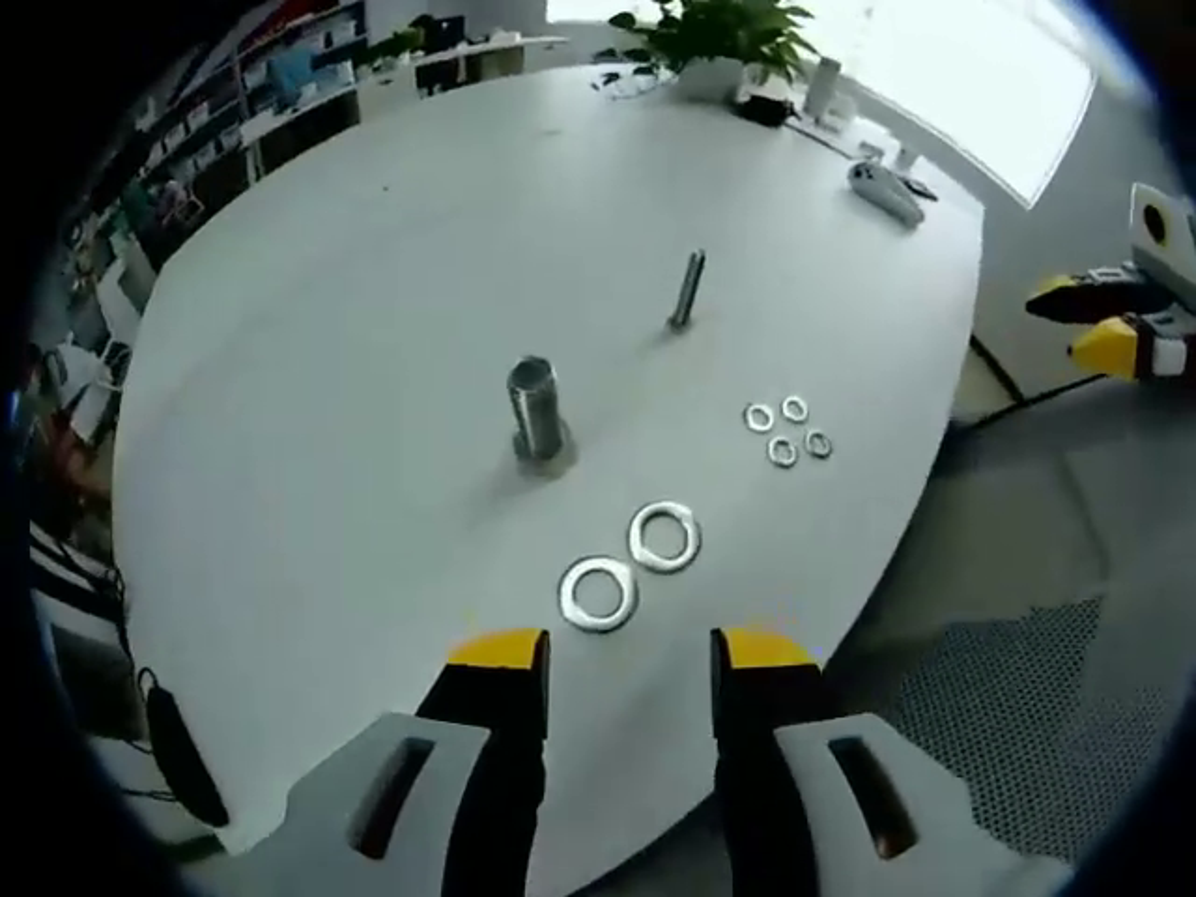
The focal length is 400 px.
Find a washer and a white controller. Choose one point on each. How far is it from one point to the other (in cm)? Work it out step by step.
Washer: at (662, 509), depth ≈ 19.4 cm
White controller: at (869, 178), depth ≈ 40.5 cm
Difference in the image plane ≈ 57.5 cm
Depth difference = 40.5 − 19.4 = 21.1 cm
Straight-line distance = √(difference in the image plane² + depth difference²) = √(57.5² + 21.1²) = 61.2 cm
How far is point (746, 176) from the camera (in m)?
0.383
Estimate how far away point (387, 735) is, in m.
0.050
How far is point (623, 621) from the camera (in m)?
0.170
